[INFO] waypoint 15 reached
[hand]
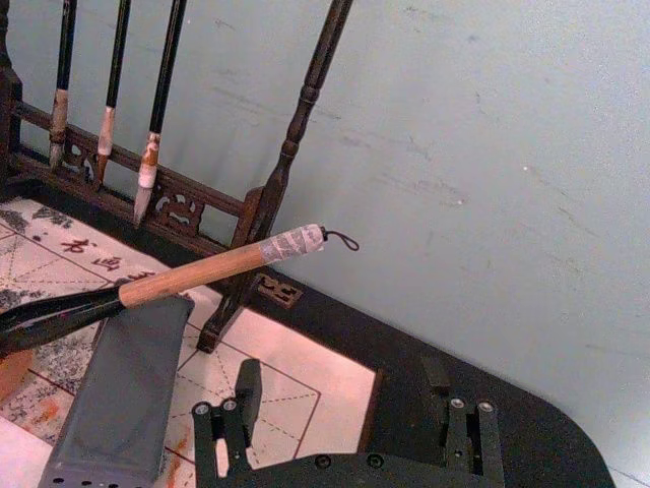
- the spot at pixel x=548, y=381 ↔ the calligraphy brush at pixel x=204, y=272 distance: 39.1cm
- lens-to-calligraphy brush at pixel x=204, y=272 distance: 21.2cm
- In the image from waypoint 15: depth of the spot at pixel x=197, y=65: 40.3cm
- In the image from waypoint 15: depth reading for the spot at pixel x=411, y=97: 35.9cm
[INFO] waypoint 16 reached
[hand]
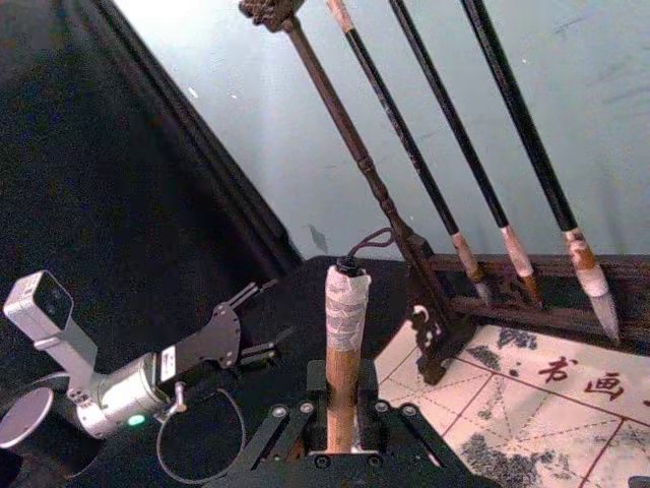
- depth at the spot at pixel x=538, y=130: 33.3cm
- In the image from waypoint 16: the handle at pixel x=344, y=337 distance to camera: 13.2cm
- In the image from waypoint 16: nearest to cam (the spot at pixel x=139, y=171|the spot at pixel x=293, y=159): the spot at pixel x=293, y=159
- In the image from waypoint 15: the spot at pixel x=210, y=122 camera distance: 42.2cm
